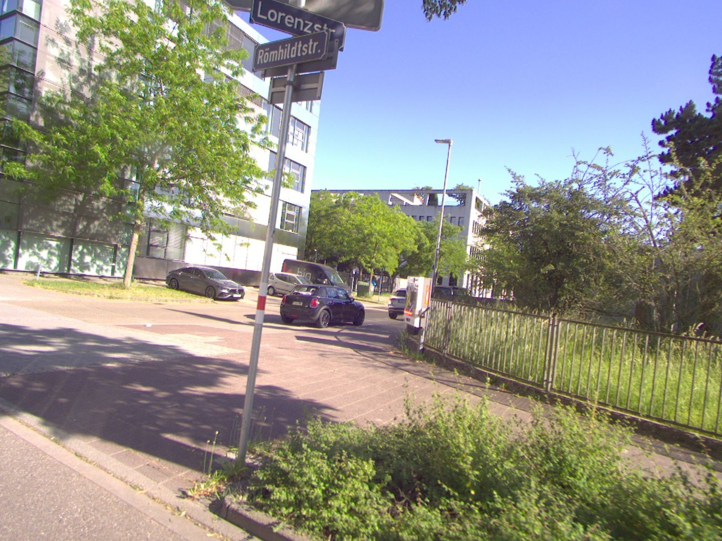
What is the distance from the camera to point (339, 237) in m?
44.9

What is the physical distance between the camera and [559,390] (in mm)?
6444

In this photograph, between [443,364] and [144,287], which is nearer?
[443,364]

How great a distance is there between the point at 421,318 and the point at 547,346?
2487 millimetres

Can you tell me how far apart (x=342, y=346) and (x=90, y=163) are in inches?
505

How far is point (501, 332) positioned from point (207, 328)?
23.7ft

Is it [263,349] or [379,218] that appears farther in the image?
[379,218]

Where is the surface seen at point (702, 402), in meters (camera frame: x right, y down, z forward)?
(4.48, 1.67, 5.90)

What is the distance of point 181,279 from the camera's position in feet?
74.2

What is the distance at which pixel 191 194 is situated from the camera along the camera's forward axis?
67.3ft

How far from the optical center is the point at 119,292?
58.9 feet

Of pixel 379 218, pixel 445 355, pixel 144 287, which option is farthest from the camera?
pixel 379 218

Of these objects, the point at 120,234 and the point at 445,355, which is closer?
the point at 445,355

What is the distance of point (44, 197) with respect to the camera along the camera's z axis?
18111 mm

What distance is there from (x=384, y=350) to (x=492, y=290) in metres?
6.10

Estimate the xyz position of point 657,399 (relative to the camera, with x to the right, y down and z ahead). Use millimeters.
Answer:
(3947, 1652, 5966)

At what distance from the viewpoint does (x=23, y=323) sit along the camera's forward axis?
356 inches

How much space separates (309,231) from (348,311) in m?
33.5

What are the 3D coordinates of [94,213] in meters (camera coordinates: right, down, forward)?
(-13.04, -2.65, 21.54)

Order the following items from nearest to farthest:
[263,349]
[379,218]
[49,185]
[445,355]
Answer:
1. [263,349]
2. [445,355]
3. [49,185]
4. [379,218]

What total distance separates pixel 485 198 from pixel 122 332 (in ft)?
34.3

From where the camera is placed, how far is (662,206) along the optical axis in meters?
8.53

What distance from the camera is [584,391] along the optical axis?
6.45 metres
